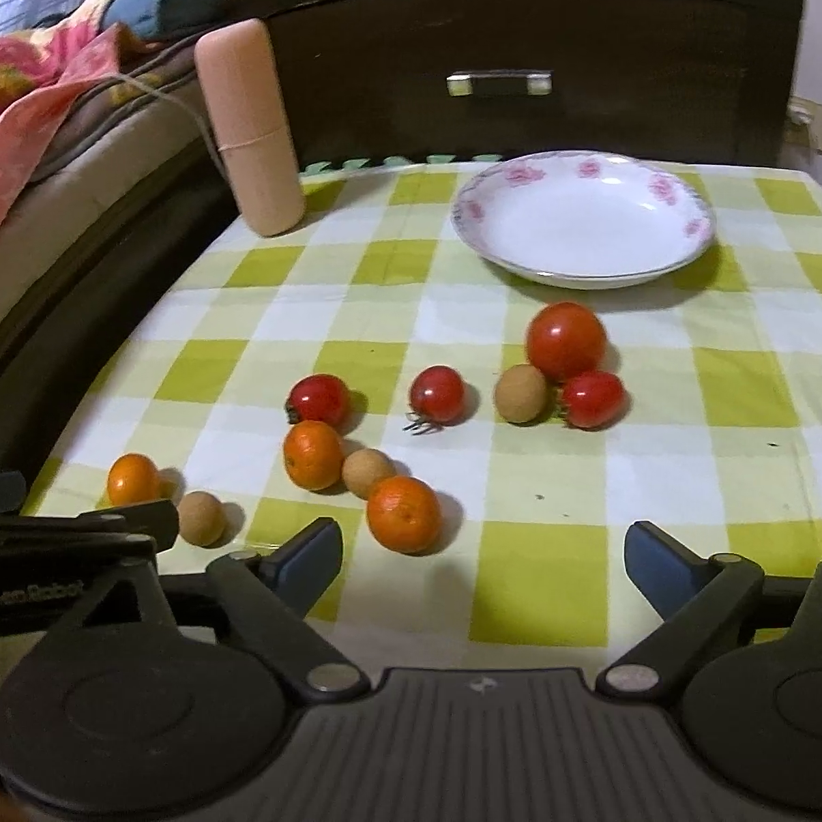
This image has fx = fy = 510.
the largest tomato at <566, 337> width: 1.7 inches.
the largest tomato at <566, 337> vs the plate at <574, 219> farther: The plate.
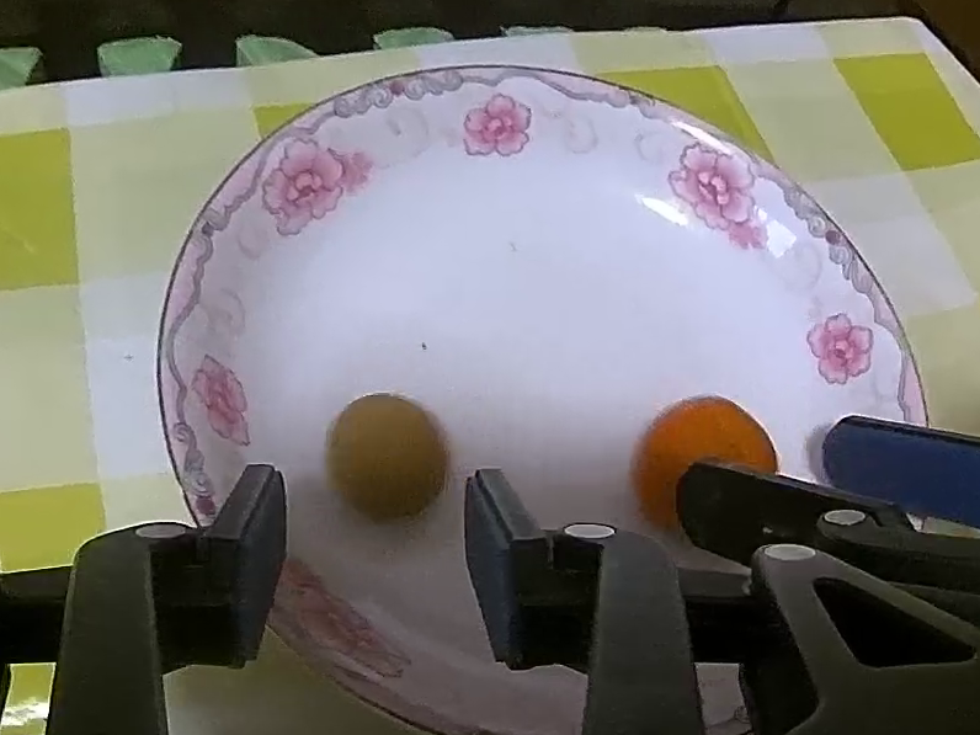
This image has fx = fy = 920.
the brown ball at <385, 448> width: 1.1 inches.
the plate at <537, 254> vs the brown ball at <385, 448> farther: The plate.
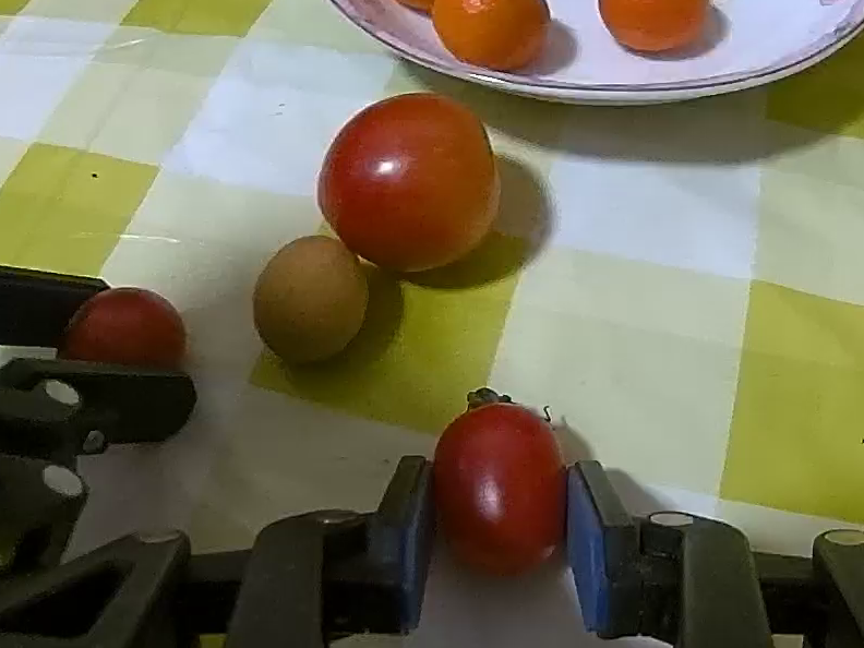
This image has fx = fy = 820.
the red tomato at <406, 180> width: 1.7 inches.
